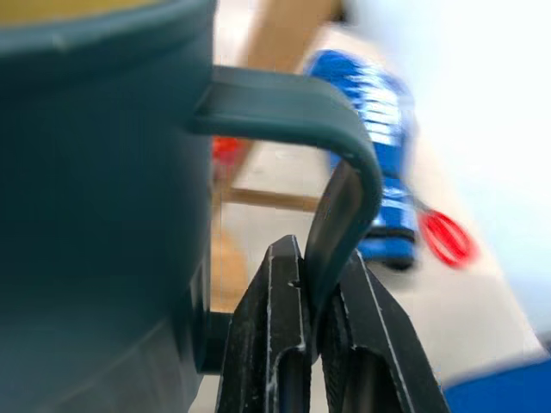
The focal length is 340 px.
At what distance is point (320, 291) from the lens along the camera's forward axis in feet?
0.22

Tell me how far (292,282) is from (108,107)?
47 millimetres

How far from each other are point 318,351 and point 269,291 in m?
0.02

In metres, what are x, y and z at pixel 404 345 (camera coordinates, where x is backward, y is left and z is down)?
(-0.058, -0.023, 0.024)

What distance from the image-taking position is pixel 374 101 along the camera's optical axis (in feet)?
1.15

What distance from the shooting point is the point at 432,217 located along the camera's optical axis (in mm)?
391

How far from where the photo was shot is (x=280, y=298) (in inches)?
2.58

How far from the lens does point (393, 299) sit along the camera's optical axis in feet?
0.22

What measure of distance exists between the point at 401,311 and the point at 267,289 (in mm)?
26

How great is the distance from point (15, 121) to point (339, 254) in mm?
53

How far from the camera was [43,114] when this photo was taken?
0.126 ft

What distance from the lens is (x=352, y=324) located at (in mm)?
61

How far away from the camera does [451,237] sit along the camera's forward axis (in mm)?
383

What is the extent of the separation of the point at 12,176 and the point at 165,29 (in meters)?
0.03

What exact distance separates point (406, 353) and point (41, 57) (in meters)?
0.07

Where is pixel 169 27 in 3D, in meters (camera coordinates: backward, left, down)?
(-0.045, 0.014, -0.024)

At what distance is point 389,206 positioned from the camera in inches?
11.97

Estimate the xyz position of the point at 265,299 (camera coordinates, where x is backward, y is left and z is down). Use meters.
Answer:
(-0.066, 0.001, 0.018)
